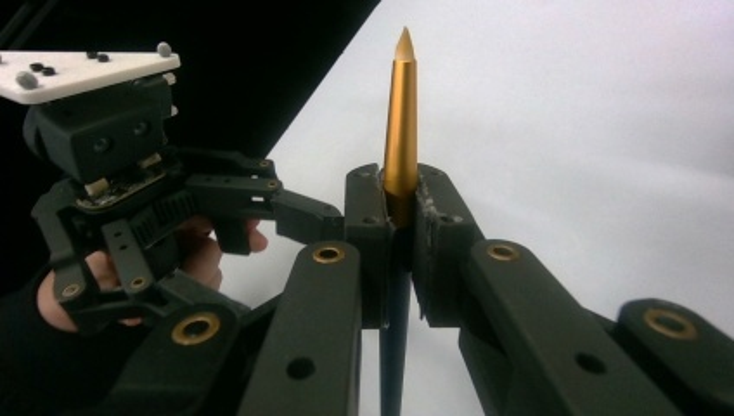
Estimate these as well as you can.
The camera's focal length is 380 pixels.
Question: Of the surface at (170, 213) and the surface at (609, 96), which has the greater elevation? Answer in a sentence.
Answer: It's the surface at (170, 213).

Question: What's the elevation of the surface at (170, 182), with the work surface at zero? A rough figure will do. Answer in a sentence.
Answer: It's 0.13 metres up.

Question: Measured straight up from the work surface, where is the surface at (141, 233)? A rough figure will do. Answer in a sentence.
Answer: It's 0.13 metres up.

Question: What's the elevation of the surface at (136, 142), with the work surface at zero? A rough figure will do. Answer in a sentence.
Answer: It's 0.15 metres up.

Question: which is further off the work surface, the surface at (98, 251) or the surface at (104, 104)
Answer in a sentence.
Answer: It's the surface at (104, 104).

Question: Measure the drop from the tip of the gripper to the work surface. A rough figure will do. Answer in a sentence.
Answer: The drop is 0.10 metres.

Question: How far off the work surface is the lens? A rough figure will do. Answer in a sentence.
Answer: The camera is at 0.18 metres.

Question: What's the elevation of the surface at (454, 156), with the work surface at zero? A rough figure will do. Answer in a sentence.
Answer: It's 0.00 metres up.

